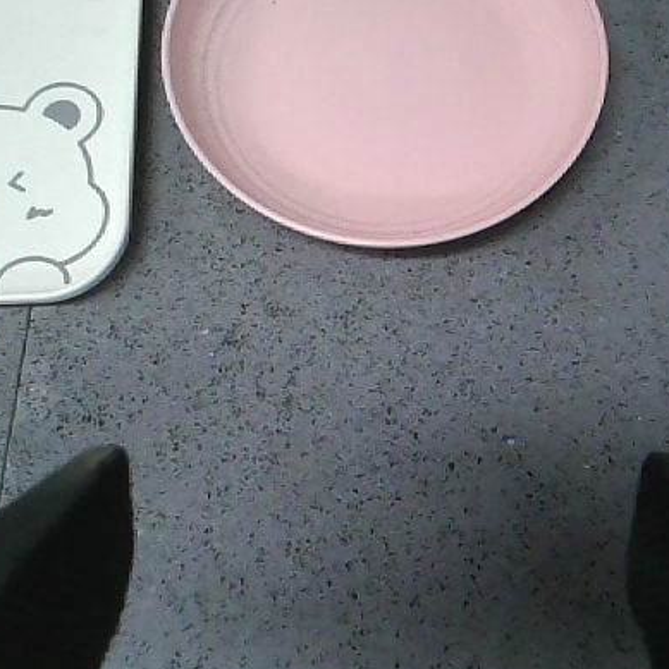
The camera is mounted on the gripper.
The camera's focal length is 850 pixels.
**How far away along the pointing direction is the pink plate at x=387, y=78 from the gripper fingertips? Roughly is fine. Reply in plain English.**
Approximately 31 cm.

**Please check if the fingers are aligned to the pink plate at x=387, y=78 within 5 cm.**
yes

